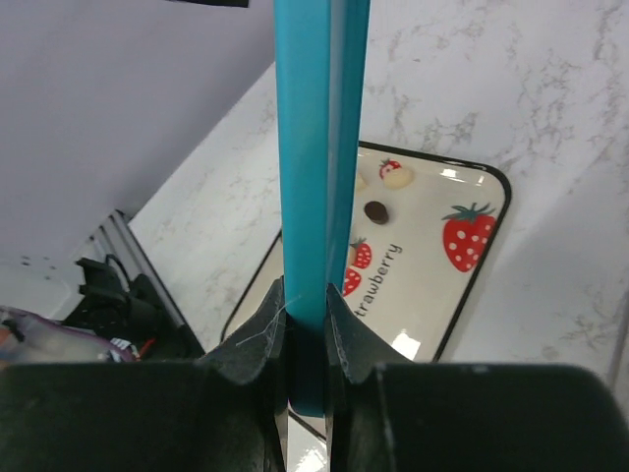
Prompt: Taking depth into account, what's the distance between the spot at pixel (358,274) and the spot at pixel (232,357) (centimetres)?
Response: about 40.3 cm

Prompt: I'd like to know which is nearer the camera: the spot at pixel (118,204) or the spot at pixel (126,84).
Response: the spot at pixel (126,84)

Prompt: Which of the spot at pixel (258,365) or the spot at pixel (358,274) is the shorter distance from the camera?
Response: the spot at pixel (258,365)

Prompt: Could you estimate how far the spot at pixel (61,414) is from the camera (centimetres)?
Response: about 3.1 cm

